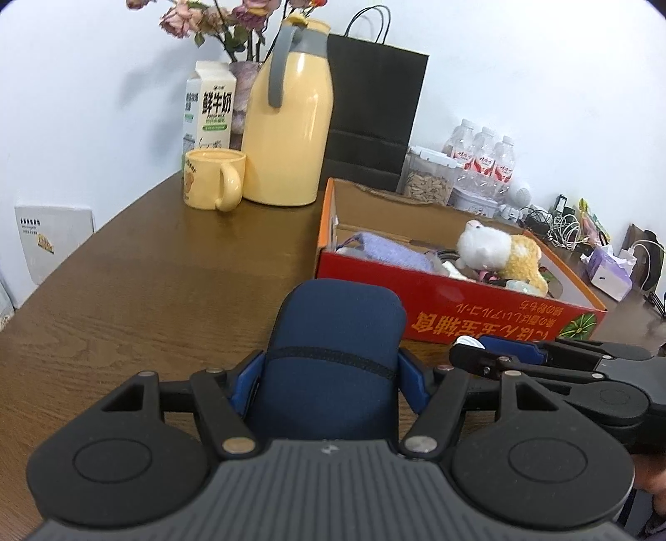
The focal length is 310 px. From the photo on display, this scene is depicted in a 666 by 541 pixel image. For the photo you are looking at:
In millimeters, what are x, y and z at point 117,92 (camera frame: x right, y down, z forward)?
(-549, -479, 551)

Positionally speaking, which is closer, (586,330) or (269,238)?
(586,330)

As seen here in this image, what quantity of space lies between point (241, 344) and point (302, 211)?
1.010 feet

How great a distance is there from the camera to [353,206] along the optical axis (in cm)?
43.7

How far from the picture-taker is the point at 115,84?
1.764 feet

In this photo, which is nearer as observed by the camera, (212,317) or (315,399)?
(315,399)

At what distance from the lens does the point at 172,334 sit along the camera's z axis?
220 millimetres

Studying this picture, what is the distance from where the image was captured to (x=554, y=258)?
35.8 centimetres

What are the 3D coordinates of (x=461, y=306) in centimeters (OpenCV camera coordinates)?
(10.9, 2.3, 24.2)

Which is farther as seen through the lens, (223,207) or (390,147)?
(390,147)

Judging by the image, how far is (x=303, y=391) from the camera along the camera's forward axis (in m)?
0.111

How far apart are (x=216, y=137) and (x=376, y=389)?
0.544 metres

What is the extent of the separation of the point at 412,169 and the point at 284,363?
0.580m

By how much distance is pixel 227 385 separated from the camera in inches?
3.92

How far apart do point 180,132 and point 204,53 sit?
8.07 inches

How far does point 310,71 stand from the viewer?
395 millimetres

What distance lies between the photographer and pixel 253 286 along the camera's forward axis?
29.6 centimetres

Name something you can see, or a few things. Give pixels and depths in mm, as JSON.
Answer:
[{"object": "jug", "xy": [290, 125], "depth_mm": 424}, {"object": "table", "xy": [124, 300], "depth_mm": 237}, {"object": "navy pouch", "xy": [334, 353], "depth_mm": 122}]
